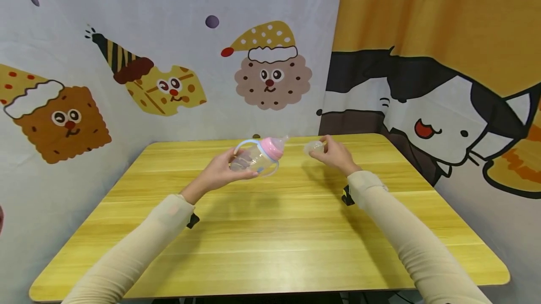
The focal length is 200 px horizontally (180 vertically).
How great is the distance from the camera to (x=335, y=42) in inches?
24.63

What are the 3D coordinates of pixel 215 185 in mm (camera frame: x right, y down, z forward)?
(-115, 77, 424)

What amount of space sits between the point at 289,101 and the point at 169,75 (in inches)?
16.74

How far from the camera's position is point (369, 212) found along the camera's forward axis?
42.4 centimetres

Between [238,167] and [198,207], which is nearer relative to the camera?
[238,167]

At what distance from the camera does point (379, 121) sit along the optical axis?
0.858m

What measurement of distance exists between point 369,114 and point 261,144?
0.604m

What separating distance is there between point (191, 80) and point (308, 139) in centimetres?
55.9

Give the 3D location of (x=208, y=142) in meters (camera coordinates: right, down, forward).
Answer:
(-0.258, -0.045, 0.846)

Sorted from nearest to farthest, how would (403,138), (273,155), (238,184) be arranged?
(273,155)
(238,184)
(403,138)

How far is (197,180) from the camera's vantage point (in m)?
0.417

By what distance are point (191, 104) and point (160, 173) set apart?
11.74 inches

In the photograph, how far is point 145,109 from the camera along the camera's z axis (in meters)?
0.742

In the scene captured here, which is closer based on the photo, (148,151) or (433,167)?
(433,167)

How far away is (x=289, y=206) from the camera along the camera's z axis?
56.3cm

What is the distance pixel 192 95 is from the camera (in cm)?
71.2

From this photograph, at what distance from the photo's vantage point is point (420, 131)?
0.657 metres

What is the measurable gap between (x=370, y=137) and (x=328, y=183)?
14.77 inches

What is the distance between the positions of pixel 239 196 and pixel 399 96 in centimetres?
68.4

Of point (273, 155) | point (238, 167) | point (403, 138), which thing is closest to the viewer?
point (273, 155)

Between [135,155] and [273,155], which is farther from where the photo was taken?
[135,155]

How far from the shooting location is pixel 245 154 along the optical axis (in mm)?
520

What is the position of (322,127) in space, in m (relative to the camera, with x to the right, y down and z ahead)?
(0.229, -0.118, 0.839)
